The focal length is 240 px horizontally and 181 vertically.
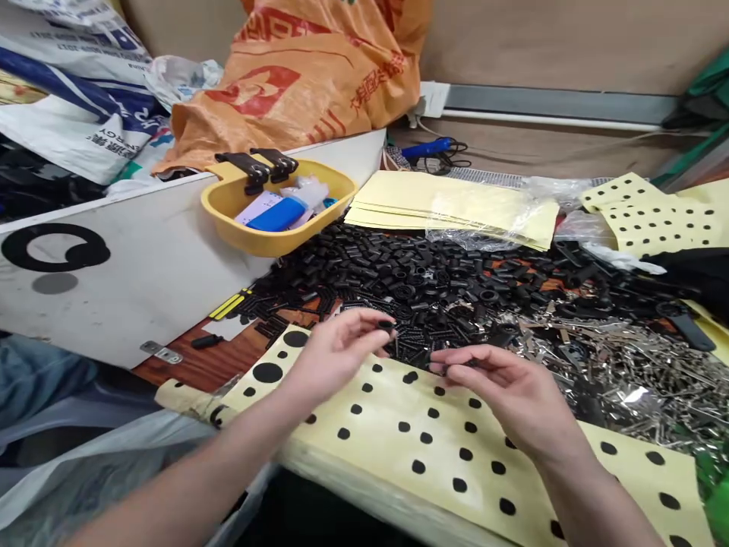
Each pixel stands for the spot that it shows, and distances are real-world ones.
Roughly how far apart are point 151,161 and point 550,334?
3.185 ft

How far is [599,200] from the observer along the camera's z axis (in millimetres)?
592

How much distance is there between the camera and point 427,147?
0.692 metres

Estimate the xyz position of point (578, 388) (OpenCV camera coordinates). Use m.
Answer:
(0.274, 0.194, 0.307)

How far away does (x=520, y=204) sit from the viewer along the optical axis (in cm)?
50.9

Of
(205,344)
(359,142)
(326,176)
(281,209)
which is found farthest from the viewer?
(359,142)

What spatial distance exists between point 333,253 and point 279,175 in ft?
0.717

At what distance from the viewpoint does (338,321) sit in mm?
230

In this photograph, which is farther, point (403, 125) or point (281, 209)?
point (403, 125)

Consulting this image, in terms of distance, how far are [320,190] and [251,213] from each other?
0.126 meters

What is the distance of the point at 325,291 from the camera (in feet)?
1.464

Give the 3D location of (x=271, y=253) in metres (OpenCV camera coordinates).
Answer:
(-0.119, -0.034, 0.310)

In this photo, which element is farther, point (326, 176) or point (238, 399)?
point (326, 176)

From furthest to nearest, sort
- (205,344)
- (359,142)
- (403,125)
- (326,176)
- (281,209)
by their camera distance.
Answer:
1. (403,125)
2. (359,142)
3. (326,176)
4. (205,344)
5. (281,209)

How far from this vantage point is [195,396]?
0.957ft

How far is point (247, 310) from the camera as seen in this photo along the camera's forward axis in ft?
1.331

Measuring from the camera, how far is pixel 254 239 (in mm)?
271

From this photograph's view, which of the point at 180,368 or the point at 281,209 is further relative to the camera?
the point at 180,368

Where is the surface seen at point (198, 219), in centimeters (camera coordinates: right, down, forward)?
(-20.3, -8.8, 29.5)

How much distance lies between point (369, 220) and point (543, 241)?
395 mm

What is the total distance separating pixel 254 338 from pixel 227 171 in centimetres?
30.4

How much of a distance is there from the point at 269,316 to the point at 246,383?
128 mm

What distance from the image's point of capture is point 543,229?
20.15 inches
